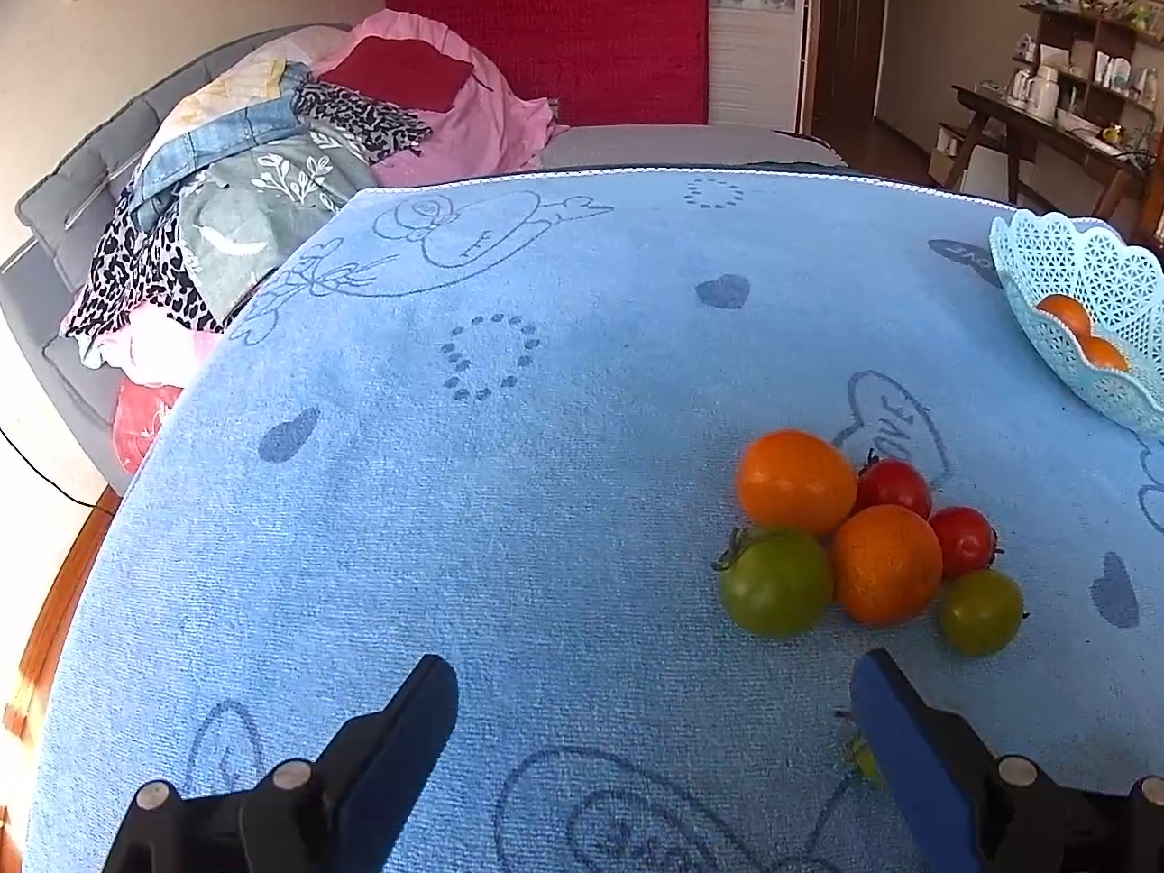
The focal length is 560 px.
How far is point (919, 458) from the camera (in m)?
0.221
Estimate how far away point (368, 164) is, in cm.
81.7
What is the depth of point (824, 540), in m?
0.185
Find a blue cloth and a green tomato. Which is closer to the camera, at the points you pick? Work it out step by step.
Blue cloth: pixel (472, 429), depth ≈ 22.6 cm
Green tomato: pixel (777, 584), depth ≈ 15.6 cm
Comparison: 15.6 < 22.6
Answer: green tomato
